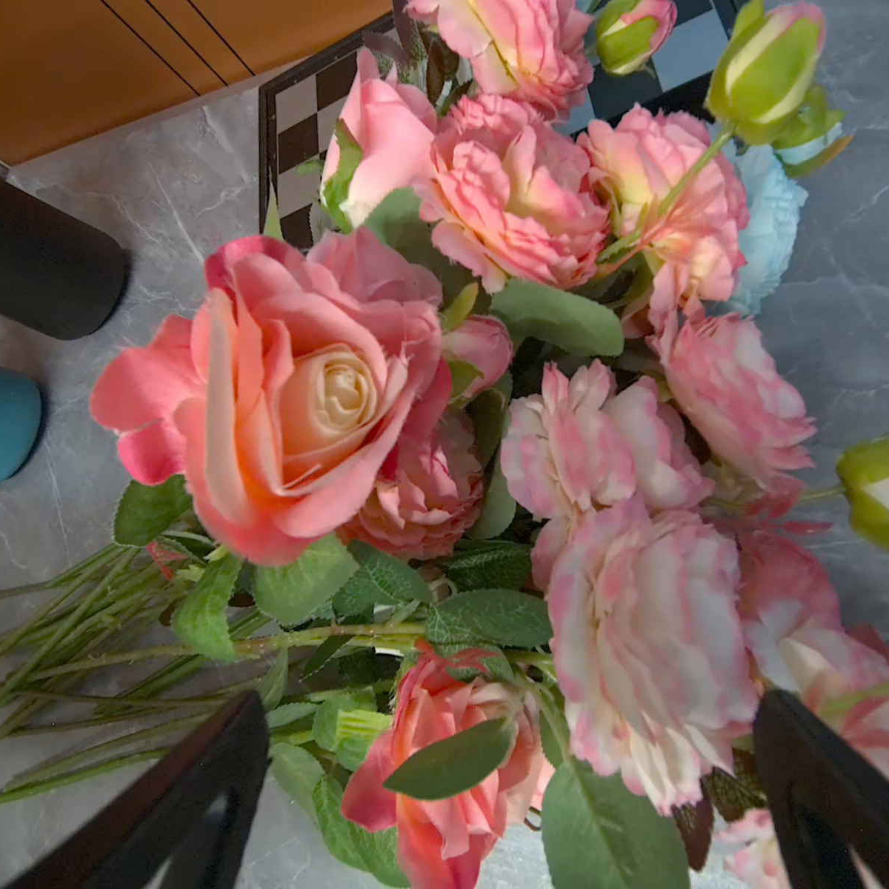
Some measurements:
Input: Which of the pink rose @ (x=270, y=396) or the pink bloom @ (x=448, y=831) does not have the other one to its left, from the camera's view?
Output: the pink rose
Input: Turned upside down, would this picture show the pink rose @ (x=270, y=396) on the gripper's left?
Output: no
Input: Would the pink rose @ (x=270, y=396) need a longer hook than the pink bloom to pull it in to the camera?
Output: no
